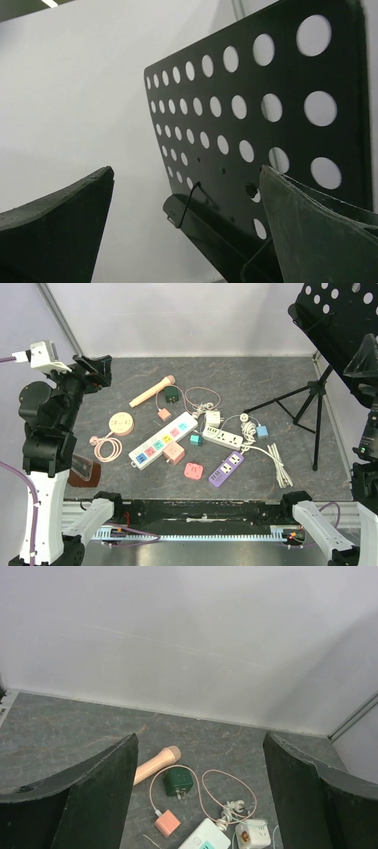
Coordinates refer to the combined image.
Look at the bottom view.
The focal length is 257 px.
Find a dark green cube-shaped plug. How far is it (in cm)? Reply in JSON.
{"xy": [176, 781], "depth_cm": 60.2}
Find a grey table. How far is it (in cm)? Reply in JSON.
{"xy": [69, 725], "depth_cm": 66.7}
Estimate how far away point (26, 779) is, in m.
0.545
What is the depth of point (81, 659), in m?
0.666
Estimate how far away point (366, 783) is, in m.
0.080
